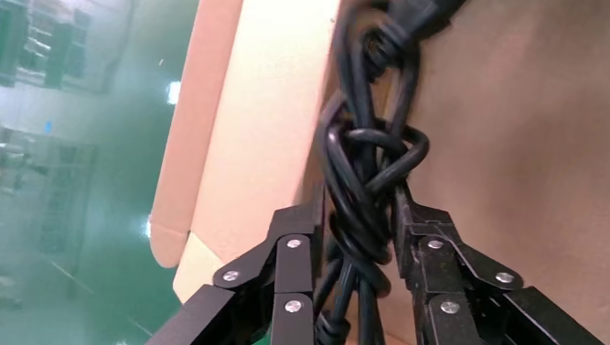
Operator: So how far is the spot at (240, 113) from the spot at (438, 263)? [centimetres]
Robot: about 25.9cm
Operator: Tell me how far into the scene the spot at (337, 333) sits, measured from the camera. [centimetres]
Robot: about 15.1cm
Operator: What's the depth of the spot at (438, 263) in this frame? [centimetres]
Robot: about 10.8cm
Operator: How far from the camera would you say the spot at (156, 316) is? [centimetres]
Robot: about 39.4cm
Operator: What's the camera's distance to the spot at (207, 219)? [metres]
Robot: about 0.353m
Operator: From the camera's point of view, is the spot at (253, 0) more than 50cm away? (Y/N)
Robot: N
